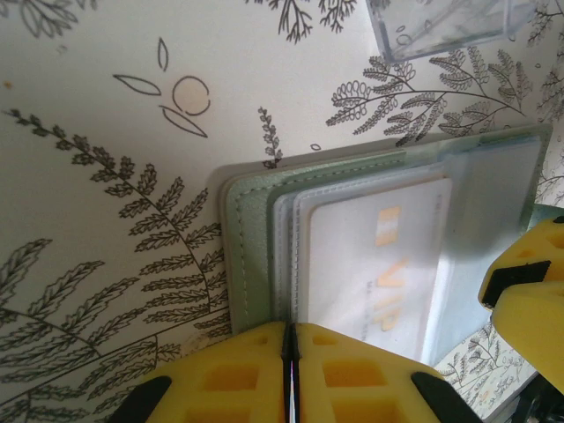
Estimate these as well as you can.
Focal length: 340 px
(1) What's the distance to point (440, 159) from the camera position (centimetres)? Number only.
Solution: 11.3
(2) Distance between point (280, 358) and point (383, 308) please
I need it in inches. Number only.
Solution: 2.2
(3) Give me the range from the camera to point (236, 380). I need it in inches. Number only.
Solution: 2.8
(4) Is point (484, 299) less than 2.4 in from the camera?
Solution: no
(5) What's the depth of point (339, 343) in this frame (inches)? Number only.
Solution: 3.0
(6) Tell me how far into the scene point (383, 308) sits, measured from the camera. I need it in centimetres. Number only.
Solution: 11.5
